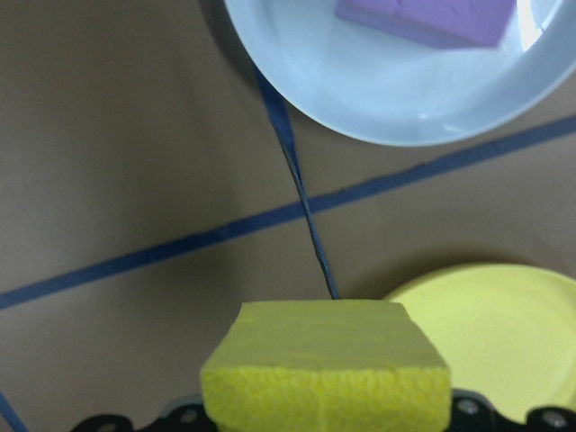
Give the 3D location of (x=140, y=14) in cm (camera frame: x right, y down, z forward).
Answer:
(-7.6, -10.1, 21.0)

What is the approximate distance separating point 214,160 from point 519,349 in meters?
0.233

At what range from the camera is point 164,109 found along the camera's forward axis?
226 millimetres

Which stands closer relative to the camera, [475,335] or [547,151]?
[547,151]

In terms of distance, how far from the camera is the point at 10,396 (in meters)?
0.292

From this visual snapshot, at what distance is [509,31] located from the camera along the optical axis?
0.212m

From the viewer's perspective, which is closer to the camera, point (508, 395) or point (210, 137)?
point (210, 137)

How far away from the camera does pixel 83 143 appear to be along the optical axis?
23.4 cm

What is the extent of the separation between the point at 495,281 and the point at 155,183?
0.213 metres

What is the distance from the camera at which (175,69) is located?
8.60 inches

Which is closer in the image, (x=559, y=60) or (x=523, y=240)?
(x=559, y=60)

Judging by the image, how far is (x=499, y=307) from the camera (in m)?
0.264

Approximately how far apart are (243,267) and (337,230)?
6.3 centimetres

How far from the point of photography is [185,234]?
0.822ft

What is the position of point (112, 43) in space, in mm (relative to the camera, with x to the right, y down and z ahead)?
(-93, -89, 214)

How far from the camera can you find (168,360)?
0.282 m

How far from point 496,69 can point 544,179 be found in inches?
2.85
